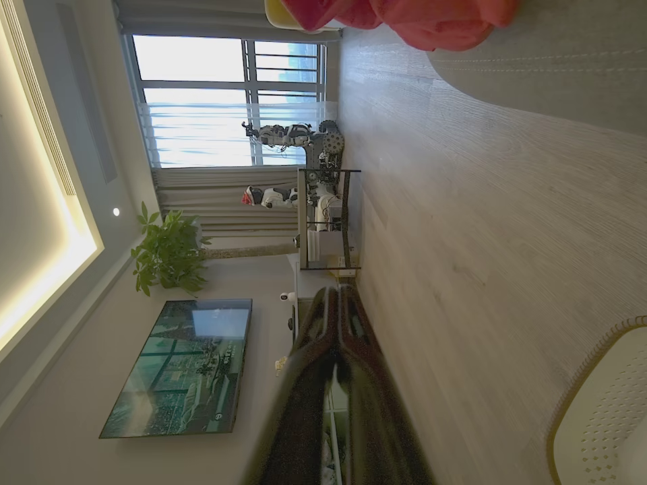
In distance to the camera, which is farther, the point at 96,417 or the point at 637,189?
the point at 96,417

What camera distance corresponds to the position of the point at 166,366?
2.580 metres

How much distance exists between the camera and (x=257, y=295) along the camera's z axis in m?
3.149

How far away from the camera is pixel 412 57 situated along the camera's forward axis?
4.390 feet

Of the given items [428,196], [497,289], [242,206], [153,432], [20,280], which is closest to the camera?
[497,289]

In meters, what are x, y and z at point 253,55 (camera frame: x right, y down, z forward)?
(-0.744, -1.983, 3.549)

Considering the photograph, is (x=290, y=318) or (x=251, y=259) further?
(x=251, y=259)

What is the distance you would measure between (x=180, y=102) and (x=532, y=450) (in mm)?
4159

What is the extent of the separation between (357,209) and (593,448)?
7.787 ft

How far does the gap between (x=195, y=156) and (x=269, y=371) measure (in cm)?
270.6

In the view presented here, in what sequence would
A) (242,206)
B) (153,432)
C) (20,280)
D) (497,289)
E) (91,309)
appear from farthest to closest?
1. (242,206)
2. (91,309)
3. (20,280)
4. (153,432)
5. (497,289)

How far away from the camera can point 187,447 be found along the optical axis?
2.076m

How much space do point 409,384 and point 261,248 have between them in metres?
2.118

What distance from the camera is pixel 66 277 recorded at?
304.1cm

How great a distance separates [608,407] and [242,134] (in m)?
3.961

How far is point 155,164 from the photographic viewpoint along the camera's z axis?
3.989 meters

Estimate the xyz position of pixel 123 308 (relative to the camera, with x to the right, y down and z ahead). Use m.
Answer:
(-1.880, 0.621, 3.196)

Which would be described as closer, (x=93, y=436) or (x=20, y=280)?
(x=93, y=436)

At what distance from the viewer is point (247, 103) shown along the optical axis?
3762 mm

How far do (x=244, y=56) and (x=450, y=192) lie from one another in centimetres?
329.8

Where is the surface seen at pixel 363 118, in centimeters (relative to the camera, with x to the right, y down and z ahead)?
(28.4, -87.7, 235.3)

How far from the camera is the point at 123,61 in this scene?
3342 mm

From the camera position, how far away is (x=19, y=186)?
2707mm
